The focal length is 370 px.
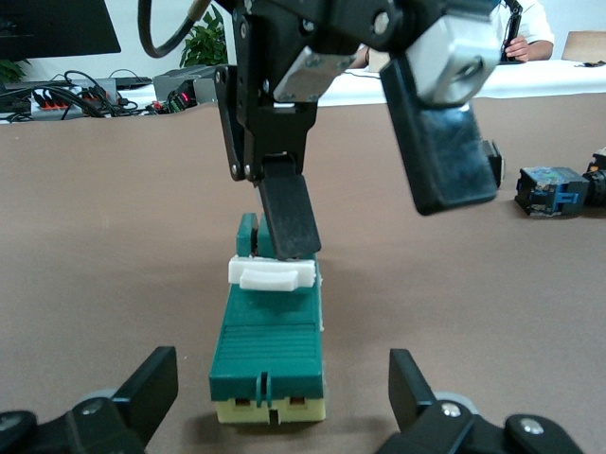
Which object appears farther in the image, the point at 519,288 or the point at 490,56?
the point at 519,288

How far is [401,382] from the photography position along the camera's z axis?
13.1 centimetres

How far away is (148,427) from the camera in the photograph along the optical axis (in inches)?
4.89

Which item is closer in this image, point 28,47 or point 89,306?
point 89,306

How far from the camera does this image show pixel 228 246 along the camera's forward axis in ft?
0.898

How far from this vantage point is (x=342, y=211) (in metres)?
0.316

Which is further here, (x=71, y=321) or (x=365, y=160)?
(x=365, y=160)

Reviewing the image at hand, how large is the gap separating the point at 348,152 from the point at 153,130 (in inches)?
13.01

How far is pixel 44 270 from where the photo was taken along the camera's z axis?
253 mm

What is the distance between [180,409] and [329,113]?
1.905ft

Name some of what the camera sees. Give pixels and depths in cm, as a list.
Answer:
- load switch (270, 331): 15.5 cm
- white lever (273, 272): 16.9 cm

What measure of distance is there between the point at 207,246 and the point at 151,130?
1.303 feet

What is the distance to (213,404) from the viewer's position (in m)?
0.159

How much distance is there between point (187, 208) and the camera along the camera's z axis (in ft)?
1.090

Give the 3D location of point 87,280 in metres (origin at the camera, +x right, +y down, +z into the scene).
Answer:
(-0.145, 0.033, 0.241)

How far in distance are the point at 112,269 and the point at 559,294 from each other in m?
0.285

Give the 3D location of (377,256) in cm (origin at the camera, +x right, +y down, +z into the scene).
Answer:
(4.9, 1.8, 25.4)

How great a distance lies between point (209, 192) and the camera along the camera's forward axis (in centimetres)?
36.3
